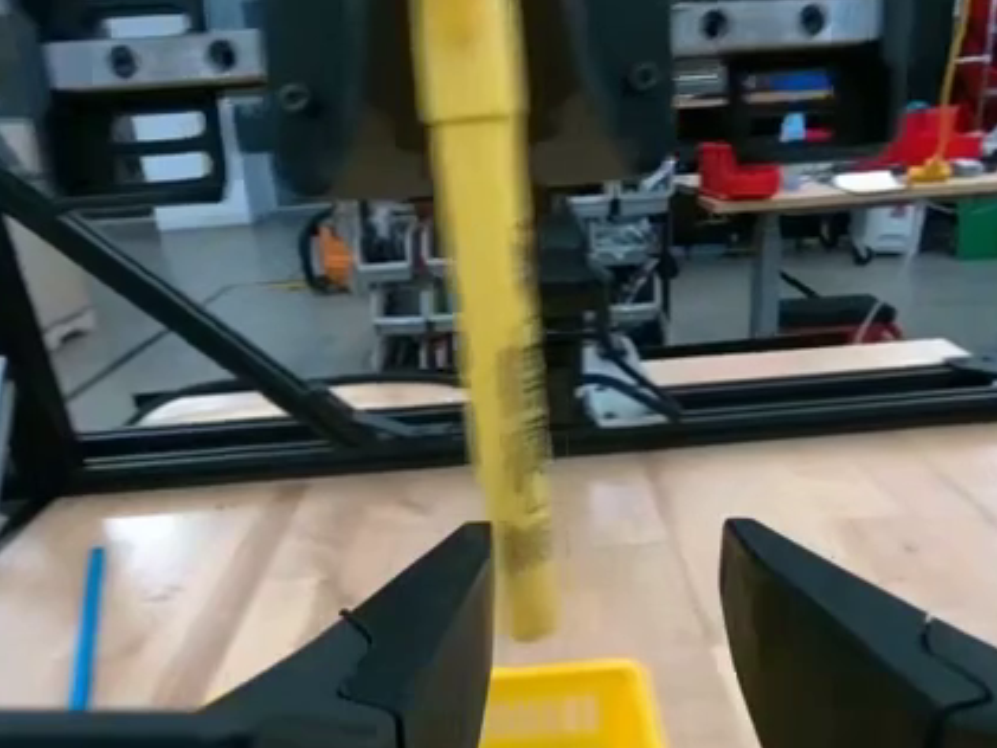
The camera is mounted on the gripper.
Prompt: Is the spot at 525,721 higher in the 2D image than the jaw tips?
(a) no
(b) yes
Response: a

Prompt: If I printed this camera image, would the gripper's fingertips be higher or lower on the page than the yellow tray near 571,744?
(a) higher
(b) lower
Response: a

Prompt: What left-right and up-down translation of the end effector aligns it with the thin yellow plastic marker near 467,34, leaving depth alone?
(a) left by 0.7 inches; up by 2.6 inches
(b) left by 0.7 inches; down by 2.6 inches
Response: a

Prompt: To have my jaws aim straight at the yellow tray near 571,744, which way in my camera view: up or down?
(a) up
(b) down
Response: b

